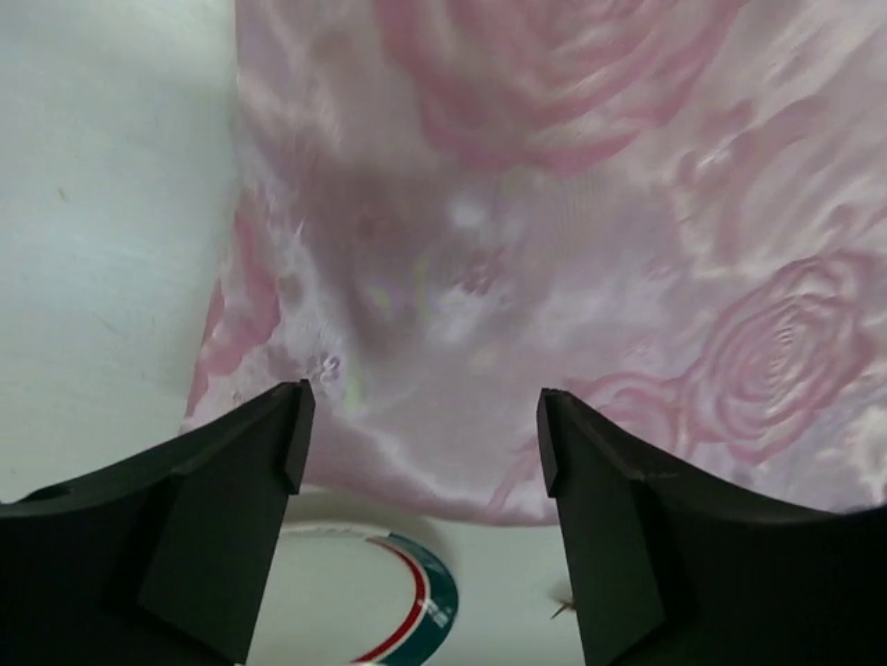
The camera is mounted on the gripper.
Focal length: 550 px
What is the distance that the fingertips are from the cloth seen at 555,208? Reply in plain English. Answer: Distance from the fingertips to the cloth seen at 555,208: 13.0 centimeters.
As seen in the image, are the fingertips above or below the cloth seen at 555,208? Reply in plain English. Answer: In the image, the fingertips are below the cloth seen at 555,208.
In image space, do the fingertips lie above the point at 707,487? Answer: Yes.
